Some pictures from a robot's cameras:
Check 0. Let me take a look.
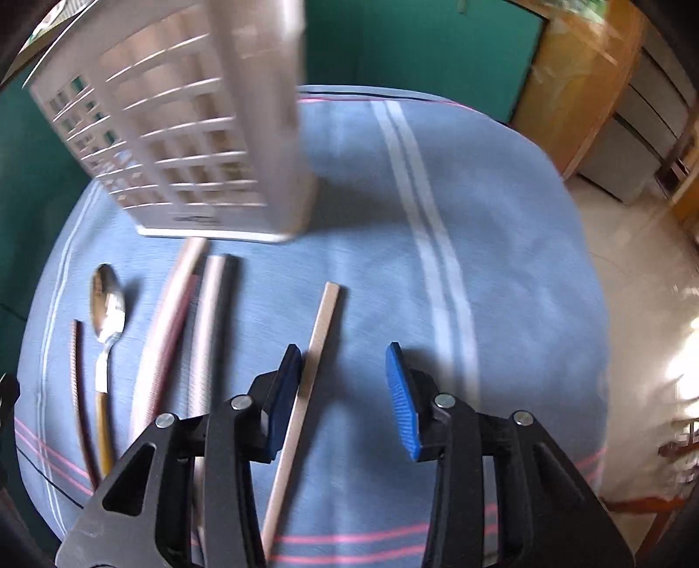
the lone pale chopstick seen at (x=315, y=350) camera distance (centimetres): 12.0
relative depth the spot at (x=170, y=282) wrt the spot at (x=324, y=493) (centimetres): 3.7
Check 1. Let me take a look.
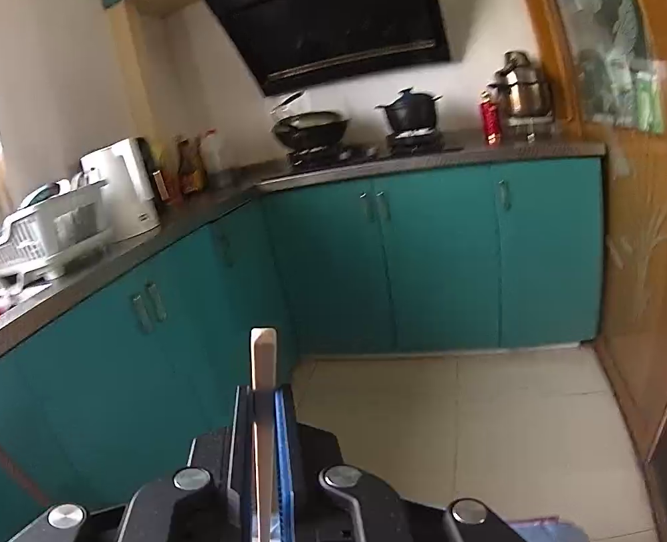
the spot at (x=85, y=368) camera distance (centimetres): 69.9
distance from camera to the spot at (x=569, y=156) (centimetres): 120.4
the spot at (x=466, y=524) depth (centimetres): 6.4
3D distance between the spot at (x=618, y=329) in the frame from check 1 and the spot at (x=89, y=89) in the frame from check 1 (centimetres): 218.5
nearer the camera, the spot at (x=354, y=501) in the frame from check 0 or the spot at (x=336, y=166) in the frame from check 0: spot at (x=354, y=501) in the frame from check 0
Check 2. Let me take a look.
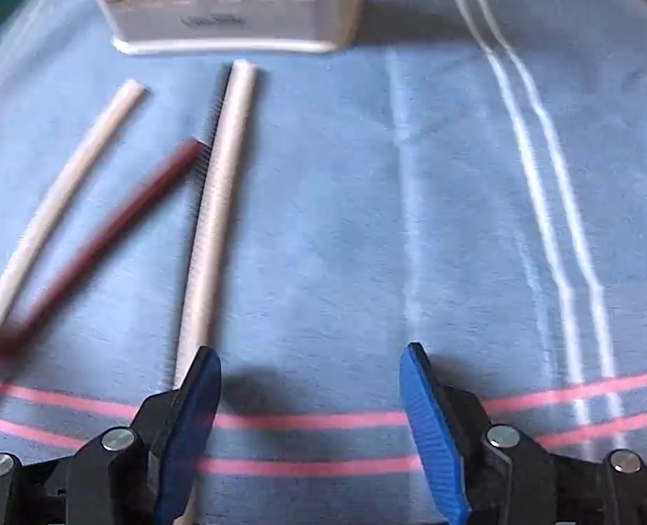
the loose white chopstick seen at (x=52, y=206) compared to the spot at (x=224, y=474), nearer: spot at (x=224, y=474)
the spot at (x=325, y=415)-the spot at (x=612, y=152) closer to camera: spot at (x=325, y=415)
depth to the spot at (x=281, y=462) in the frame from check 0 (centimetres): 10.0
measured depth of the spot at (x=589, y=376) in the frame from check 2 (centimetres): 13.0
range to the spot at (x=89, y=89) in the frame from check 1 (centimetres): 133.2
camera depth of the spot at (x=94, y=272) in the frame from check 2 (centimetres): 15.9
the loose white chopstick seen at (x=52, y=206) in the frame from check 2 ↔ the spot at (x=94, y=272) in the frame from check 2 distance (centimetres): 4.8
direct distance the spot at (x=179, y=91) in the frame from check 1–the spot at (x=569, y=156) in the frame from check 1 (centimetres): 176.4
